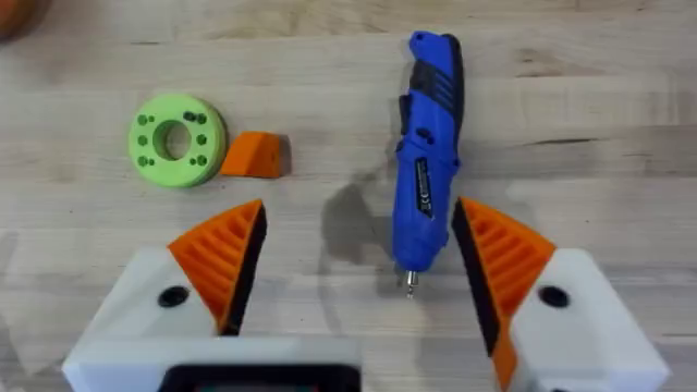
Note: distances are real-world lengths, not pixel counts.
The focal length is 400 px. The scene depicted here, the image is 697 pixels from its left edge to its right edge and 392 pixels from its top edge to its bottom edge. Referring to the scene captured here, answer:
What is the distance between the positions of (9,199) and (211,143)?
233 mm

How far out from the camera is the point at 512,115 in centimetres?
36.0

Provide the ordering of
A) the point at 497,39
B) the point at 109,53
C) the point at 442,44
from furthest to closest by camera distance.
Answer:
1. the point at 109,53
2. the point at 497,39
3. the point at 442,44

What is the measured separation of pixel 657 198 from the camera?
350 millimetres

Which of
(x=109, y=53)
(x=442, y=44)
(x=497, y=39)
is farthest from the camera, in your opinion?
(x=109, y=53)

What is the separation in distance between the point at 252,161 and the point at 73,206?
0.229m

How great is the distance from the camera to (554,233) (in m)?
0.359

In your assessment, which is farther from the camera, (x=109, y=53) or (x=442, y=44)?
(x=109, y=53)

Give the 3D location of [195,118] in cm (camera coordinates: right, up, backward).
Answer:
(-14.7, 6.7, -37.0)

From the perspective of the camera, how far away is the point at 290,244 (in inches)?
14.99

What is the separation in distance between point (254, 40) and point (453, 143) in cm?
21.2

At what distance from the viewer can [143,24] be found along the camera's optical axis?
15.40 inches

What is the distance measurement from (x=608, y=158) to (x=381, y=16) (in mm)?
241

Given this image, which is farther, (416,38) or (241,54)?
(241,54)

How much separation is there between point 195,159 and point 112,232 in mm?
121

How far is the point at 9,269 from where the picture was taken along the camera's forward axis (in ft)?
1.339

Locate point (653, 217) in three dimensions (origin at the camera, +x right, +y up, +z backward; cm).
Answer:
(26.5, -2.4, -35.0)

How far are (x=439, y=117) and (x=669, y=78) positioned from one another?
0.210 m

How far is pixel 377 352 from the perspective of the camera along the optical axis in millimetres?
375

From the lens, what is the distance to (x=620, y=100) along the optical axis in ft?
1.154

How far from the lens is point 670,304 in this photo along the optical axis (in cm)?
35.0

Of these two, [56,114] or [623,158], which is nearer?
[623,158]

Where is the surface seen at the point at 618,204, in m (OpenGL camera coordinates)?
(0.235, -0.012, -0.353)
